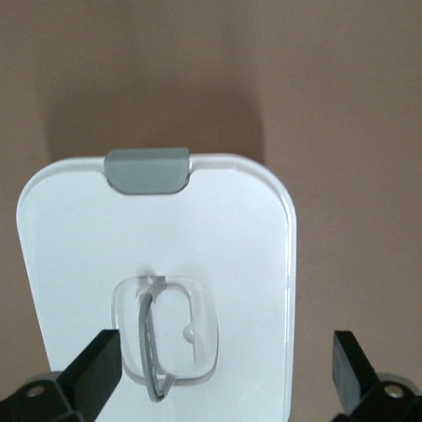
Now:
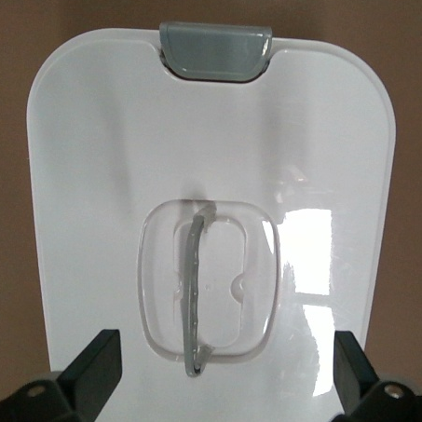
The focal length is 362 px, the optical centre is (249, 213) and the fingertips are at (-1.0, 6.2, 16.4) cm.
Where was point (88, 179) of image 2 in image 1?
[67, 266]
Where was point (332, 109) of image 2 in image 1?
[241, 206]
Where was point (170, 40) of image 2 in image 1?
[112, 170]
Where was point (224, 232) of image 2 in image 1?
[173, 296]
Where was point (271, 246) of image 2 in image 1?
[210, 303]
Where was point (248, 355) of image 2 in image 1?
[203, 378]
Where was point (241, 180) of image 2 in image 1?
[180, 260]
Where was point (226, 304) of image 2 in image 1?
[181, 345]
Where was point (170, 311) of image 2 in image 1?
[140, 351]
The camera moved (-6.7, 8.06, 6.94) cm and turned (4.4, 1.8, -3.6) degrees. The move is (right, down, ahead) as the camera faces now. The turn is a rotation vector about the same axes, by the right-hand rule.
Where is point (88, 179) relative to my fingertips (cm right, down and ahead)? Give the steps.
Match in image 1: (67, 266)
Lens distortion: small
With the camera's turn undone = (67, 266) rotated by (-4.4, -1.8, 3.6) degrees = (46, 284)
Shift in y = 284 − 179 = 105 px
Pixels from centre = 284 − 213 = 71 px
Depth = (focal length × move down − pixels from centre × move ahead) ÷ shift = (362 × 8.06 − 71 × 6.94) ÷ 105 = (2917.72 − 492.74) ÷ 105 = 2424.98 ÷ 105 = 23.1 cm
Right of the camera = (x − centre x) × depth ÷ focal length = (88 − 249) × 23.1 ÷ 362 = -10.3 cm
Down from the camera = (y − centre y) × depth ÷ focal length = (179 − 213) × 23.1 ÷ 362 = -2.2 cm
From the fingertips = (right, down, depth) − fingertips = (-10.3, -2.2, 23.1) − (-1.0, 6.2, 16.4) = (-9.3, -8.4, 6.7) cm
Between the fingers? no
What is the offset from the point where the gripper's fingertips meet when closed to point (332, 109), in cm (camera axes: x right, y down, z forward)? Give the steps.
Match in image 1: (241, 206)
Lens distortion: small
With the camera's turn undone = (241, 206) rotated by (-4.4, -1.8, 3.6) degrees = (229, 233)
Shift in y = 233 − 109 = 124 px
Pixels from centre = 233 − 213 = 20 px
Depth = (focal length × move down − pixels from centre × move ahead) ÷ shift = (362 × 8.06 − 20 × 6.94) ÷ 124 = (2917.72 − 138.8) ÷ 124 = 2778.92 ÷ 124 = 22.4 cm
Right of the camera = (x − centre x) × depth ÷ focal length = (332 − 249) × 22.4 ÷ 362 = 5.1 cm
Down from the camera = (y − centre y) × depth ÷ focal length = (109 − 213) × 22.4 ÷ 362 = -6.4 cm
From the fingertips = (right, down, depth) − fingertips = (5.1, -6.4, 22.4) − (-1.0, 6.2, 16.4) = (6.1, -12.6, 6.0) cm
Between the fingers? no
